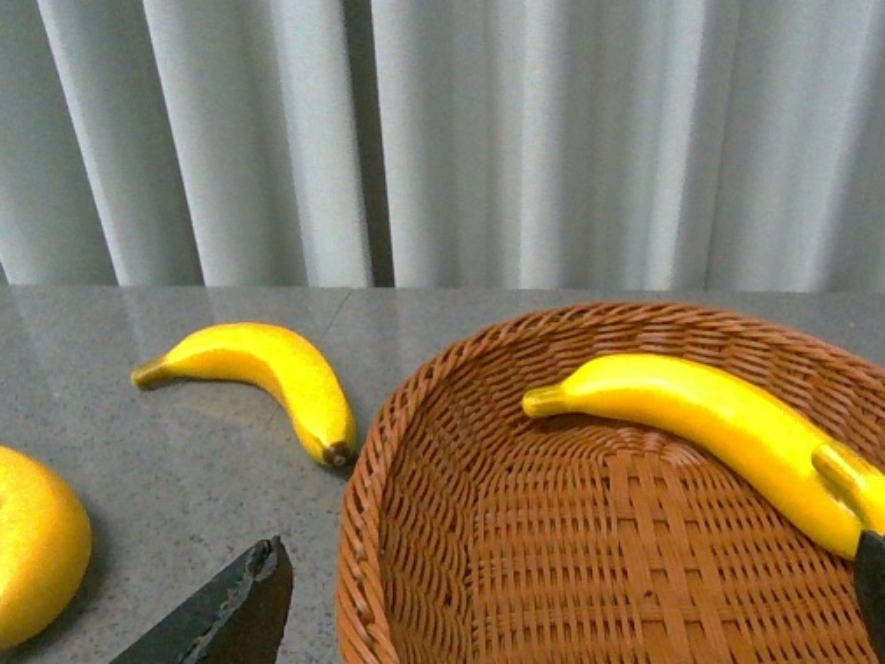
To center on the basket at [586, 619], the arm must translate right.
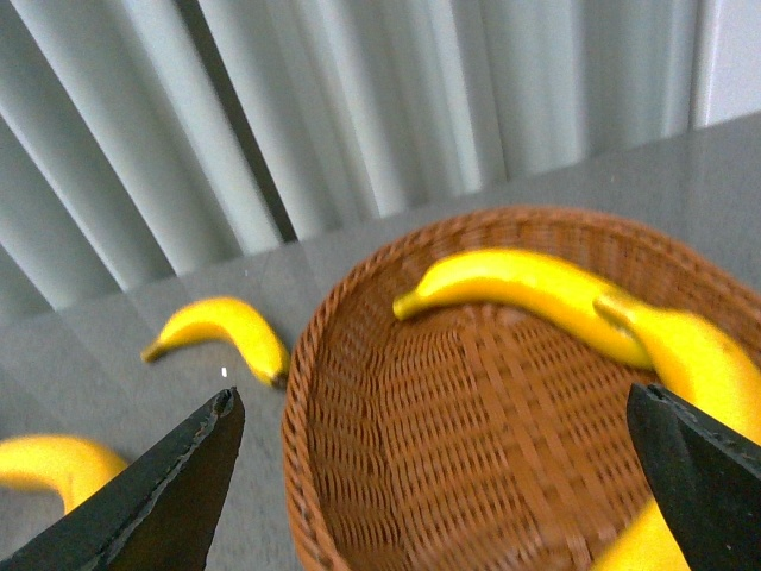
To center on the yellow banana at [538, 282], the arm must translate right.
